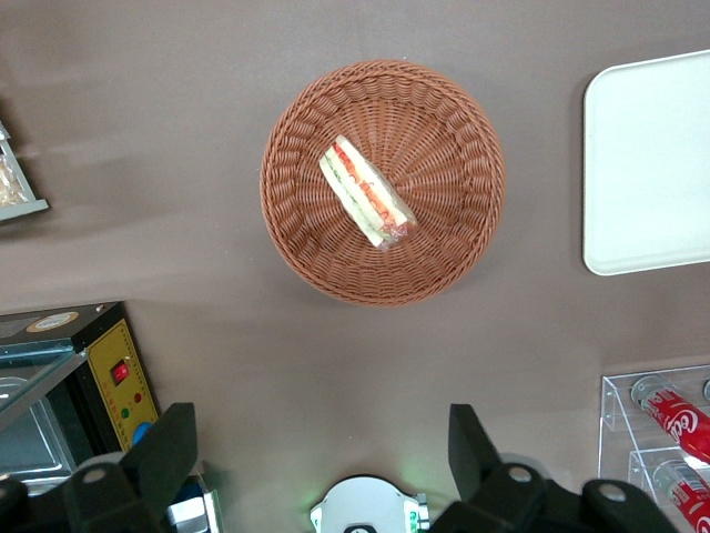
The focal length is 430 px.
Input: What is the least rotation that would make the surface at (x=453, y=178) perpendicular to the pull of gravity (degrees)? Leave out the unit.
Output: 1
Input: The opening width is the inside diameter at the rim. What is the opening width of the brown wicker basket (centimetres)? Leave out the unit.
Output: 27
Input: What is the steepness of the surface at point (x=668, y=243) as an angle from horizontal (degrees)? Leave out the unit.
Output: 0
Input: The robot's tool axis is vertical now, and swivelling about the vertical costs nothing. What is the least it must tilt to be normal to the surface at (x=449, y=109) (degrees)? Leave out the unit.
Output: 64
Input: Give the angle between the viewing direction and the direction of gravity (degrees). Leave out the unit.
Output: 18
